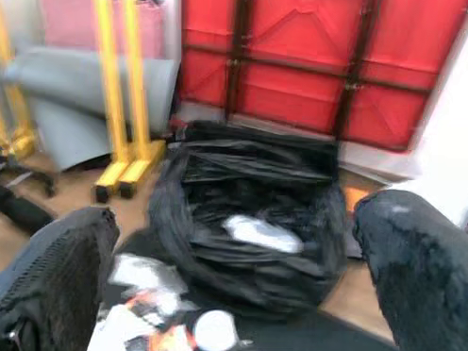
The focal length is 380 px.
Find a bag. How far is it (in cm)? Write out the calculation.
Pixel: (249, 221)
Edges: (149, 205), (342, 237)
Span in pixels = sqrt((342 - 149)^2 + (237 - 205)^2) = 196 px
Real span: about 49.0 cm
Depth = focal length * real span / span in pixels = 380 * 49.0 / 196 = 95.0 cm
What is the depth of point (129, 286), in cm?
106.4
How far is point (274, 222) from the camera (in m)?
1.146
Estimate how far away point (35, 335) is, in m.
0.063
